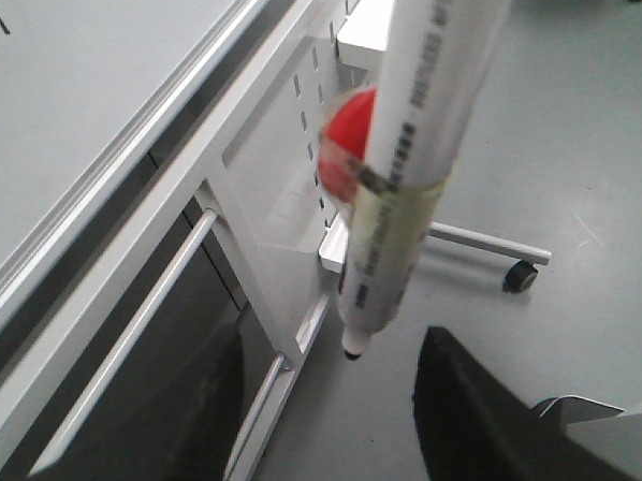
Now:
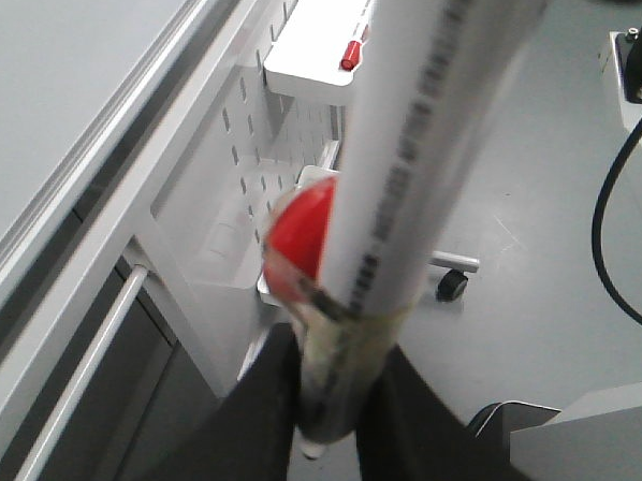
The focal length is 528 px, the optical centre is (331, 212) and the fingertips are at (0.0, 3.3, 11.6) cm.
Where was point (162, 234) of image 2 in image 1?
[232, 184]
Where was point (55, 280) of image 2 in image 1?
[134, 211]
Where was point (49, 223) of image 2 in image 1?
[134, 154]
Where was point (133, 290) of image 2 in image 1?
[203, 231]
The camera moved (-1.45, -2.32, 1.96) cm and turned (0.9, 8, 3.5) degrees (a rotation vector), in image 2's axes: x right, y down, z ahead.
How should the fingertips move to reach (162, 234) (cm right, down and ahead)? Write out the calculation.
In image 1: (232, 184)
Lens distortion: small
With the camera's turn undone = (232, 184) rotated by (-0.9, -8, -3.5) degrees = (152, 200)
Shift in y = 200 − 234 = -34 px
Pixels from centre = 200 − 212 = -12 px
Depth = (focal length × move down − pixels from centre × move ahead) ÷ shift = (528 × (-2.32) − (-12) × 1.96) ÷ (-34) = (-1224.96 − (-23.52)) ÷ (-34) = -1201.44 ÷ (-34) = 35.3 cm
Right of the camera = (x − centre x) × depth ÷ focal length = (162 − 331) × 35.3 ÷ 528 = -11.3 cm
Down from the camera = (y − centre y) × depth ÷ focal length = (234 − 212) × 35.3 ÷ 528 = 1.5 cm
Offset = (right, down, depth) − fingertips = (-11.3, 1.5, 35.3) − (0.0, 3.3, 11.6) = (-11.3, -1.8, 23.7) cm
Would closing now pinch that exact spot? no
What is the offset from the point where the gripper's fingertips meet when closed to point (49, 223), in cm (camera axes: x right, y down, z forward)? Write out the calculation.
In image 1: (134, 154)
Lens distortion: small
With the camera's turn undone = (134, 154) rotated by (-0.9, -8, -3.5) degrees = (42, 174)
Shift in y = 174 − 223 = -49 px
Pixels from centre = 174 − 212 = -38 px
Depth = (focal length × move down − pixels from centre × move ahead) ÷ shift = (528 × (-2.32) − (-38) × 1.96) ÷ (-49) = (-1224.96 − (-74.48)) ÷ (-49) = -1150.48 ÷ (-49) = 23.5 cm
Right of the camera ≈ -12.4 cm
Down from the camera ≈ 0.5 cm
Offset = (right, down, depth) − fingertips = (-12.4, 0.5, 23.5) − (0.0, 3.3, 11.6) = (-12.4, -2.8, 11.9) cm
Would closing now pinch that exact spot? no
